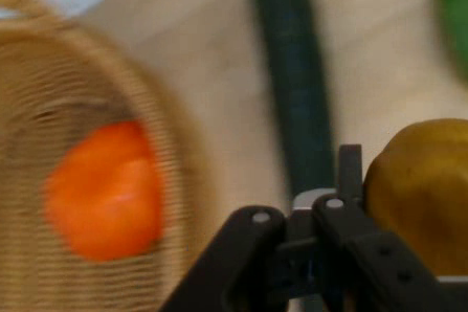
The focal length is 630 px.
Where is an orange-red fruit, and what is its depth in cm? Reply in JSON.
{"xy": [105, 192], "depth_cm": 35.4}
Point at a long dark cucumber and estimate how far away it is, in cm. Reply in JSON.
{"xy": [291, 67], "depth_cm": 37.8}
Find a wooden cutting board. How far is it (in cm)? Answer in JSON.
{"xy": [395, 24], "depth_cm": 39.5}
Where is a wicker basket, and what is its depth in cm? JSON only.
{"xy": [145, 98], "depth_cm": 34.7}
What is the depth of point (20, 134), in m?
0.449
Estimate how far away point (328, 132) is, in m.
0.385
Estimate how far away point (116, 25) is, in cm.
46.7
